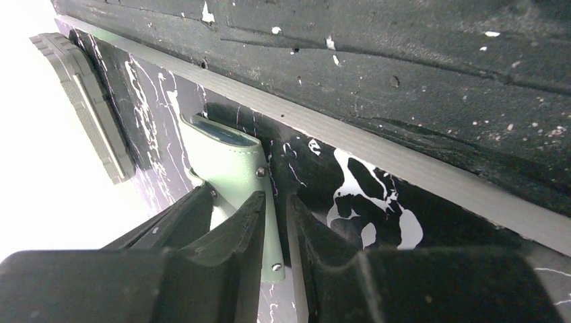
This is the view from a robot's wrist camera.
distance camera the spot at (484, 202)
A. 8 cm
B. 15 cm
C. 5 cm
A.
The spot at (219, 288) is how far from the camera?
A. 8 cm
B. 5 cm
B.
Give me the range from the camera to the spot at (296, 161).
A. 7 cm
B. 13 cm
B.
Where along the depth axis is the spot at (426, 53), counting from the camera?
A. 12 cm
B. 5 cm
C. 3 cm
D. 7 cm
D.
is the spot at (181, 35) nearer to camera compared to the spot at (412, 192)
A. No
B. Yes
A.
